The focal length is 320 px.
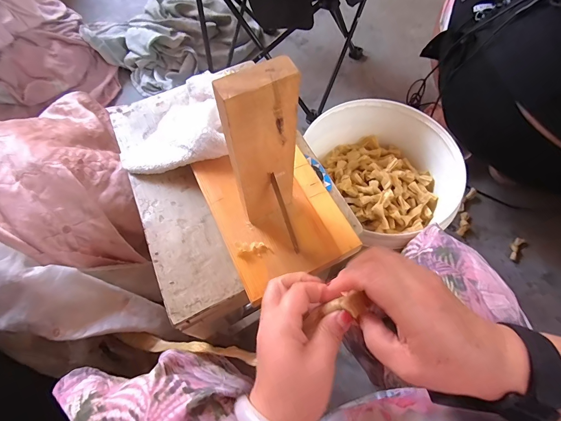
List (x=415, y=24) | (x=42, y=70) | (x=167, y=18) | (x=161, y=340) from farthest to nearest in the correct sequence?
(x=415, y=24) → (x=167, y=18) → (x=42, y=70) → (x=161, y=340)

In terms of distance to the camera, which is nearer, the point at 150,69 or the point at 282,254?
the point at 282,254

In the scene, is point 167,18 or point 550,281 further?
point 167,18

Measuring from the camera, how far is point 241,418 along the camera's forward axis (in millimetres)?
236

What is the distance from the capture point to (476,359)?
217mm

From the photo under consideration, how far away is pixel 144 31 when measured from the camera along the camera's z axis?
3.501 ft

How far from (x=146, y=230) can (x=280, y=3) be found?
23.33 inches

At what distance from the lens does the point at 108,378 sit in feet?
1.195

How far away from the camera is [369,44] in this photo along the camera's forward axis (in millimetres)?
1176

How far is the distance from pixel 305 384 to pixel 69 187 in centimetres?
46.1

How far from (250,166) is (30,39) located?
1110 millimetres

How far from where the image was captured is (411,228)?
594mm

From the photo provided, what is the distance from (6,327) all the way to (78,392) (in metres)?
0.202

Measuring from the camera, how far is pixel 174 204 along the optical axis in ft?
1.373

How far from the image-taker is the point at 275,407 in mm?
225

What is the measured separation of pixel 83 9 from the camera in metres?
1.433

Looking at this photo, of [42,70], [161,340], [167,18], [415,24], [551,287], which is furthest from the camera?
[415,24]

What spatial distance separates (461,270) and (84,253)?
53.1cm

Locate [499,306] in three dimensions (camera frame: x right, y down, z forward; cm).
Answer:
(23.8, 10.5, 34.4)

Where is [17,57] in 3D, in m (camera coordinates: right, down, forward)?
(-0.779, -0.453, 0.938)

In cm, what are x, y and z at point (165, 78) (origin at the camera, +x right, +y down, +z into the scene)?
(-38.9, -44.7, 107.1)

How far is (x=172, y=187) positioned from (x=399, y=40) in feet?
3.694

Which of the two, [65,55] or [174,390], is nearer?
[174,390]
